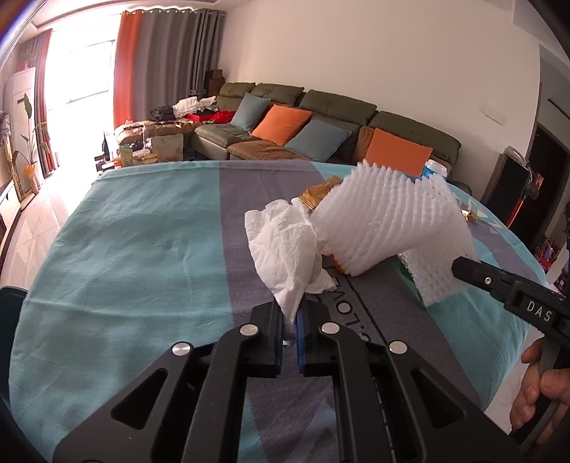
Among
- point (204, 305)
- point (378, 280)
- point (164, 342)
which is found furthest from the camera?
point (378, 280)

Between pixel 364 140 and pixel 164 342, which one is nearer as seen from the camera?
pixel 164 342

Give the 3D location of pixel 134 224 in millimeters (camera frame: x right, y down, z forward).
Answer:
(-158, -6, 186)

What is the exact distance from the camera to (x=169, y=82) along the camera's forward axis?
246.2 cm

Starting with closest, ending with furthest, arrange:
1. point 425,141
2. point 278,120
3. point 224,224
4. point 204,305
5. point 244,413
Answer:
1. point 244,413
2. point 204,305
3. point 224,224
4. point 425,141
5. point 278,120

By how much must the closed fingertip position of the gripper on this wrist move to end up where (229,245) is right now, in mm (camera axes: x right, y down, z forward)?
(-51, -21, 62)

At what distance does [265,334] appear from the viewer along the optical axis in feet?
0.248

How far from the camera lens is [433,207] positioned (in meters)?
0.137

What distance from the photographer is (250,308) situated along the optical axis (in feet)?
0.473

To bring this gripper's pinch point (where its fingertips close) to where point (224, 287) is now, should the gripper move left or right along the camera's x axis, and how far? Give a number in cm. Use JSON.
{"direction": "left", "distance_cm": 4.6}

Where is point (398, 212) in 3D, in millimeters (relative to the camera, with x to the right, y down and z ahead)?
(76, -12, 135)

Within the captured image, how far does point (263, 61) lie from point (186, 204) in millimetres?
2850

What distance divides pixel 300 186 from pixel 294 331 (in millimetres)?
248

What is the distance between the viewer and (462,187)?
1.115 meters

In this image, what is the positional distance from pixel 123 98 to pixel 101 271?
11.639ft

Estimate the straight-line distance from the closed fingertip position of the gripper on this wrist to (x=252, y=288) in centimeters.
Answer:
3.9

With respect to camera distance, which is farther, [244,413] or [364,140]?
[364,140]

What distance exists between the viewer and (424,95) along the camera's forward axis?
1.181 m

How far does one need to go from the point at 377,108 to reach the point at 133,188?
183.6 cm

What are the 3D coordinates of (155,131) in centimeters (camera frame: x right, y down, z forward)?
(-104.6, -78.5, 137.8)

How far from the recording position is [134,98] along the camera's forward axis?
7.217 feet

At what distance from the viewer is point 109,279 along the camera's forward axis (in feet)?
0.423

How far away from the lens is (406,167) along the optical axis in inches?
45.06

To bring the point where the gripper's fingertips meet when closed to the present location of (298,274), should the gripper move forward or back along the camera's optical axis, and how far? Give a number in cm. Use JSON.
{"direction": "back", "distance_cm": 3.3}

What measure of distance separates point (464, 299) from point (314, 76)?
7.488ft

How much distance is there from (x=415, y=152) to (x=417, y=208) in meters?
1.286
